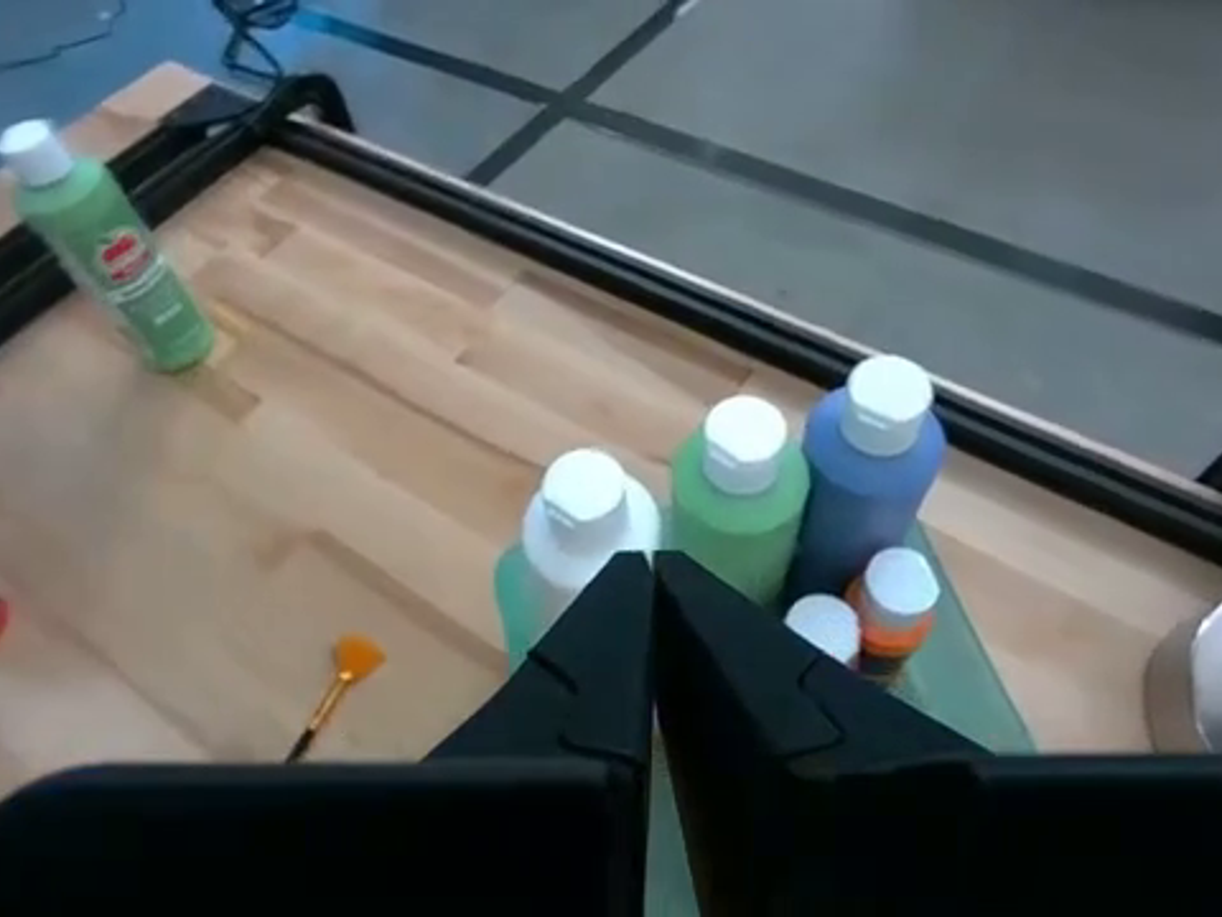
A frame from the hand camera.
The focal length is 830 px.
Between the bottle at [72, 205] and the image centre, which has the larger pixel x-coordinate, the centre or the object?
the centre
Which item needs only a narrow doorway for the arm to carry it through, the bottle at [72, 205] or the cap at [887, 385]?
the cap
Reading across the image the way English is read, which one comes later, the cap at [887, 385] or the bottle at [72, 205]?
the cap
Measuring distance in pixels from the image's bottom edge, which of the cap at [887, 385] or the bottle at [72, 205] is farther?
the bottle
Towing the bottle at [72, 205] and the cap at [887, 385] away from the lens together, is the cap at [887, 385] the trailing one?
yes
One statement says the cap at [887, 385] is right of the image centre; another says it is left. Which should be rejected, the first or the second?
the second
